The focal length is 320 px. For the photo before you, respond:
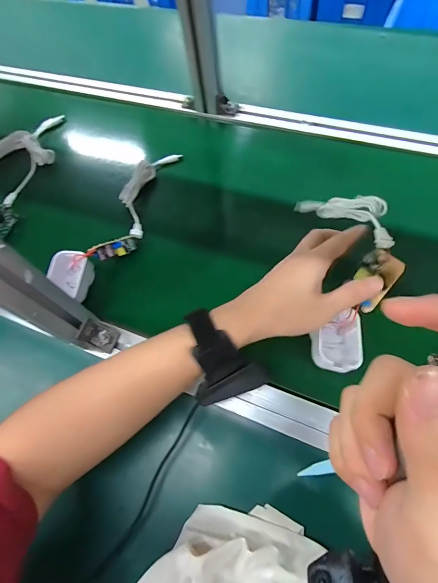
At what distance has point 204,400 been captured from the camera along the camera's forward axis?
29.8 cm

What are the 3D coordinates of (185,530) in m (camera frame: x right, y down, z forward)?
(-0.030, 0.214, 0.285)

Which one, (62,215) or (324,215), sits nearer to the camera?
(324,215)

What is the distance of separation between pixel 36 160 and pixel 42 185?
1.75 inches

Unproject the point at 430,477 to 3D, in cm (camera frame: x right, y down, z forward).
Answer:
(6.8, 6.0, 10.2)

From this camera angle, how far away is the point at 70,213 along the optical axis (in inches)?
25.42

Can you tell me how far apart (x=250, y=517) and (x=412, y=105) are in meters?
0.714

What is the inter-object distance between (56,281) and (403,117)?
2.214 ft

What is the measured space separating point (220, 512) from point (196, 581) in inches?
2.48

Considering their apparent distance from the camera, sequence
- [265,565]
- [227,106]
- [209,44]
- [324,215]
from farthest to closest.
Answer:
[227,106] > [209,44] > [324,215] > [265,565]

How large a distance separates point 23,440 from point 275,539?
0.231m

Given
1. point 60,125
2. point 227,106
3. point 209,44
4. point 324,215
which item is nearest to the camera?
point 324,215

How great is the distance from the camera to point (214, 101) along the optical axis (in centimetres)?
54.2

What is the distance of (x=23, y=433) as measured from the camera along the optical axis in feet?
0.812

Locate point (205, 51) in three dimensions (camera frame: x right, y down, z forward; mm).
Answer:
(-20, -365, 477)

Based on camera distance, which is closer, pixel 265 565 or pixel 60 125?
pixel 265 565

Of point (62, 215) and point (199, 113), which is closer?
point (199, 113)

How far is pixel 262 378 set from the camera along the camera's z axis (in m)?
0.300

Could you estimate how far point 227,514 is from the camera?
298 mm

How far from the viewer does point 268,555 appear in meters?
0.255

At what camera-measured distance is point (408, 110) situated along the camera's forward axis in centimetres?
59.2

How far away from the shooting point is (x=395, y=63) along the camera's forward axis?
59.0cm

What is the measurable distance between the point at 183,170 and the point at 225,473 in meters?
0.572
